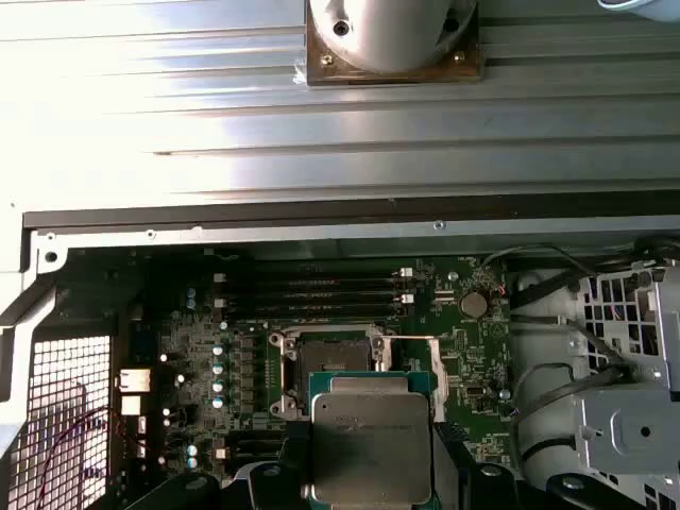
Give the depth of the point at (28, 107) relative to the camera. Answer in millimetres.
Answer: 388 millimetres
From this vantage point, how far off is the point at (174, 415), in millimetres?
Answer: 332 millimetres
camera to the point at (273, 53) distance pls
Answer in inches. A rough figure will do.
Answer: 15 inches
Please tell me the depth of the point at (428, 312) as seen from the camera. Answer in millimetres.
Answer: 340 millimetres
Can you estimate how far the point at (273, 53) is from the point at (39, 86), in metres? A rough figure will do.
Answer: 0.22 metres
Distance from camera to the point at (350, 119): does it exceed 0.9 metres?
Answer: no
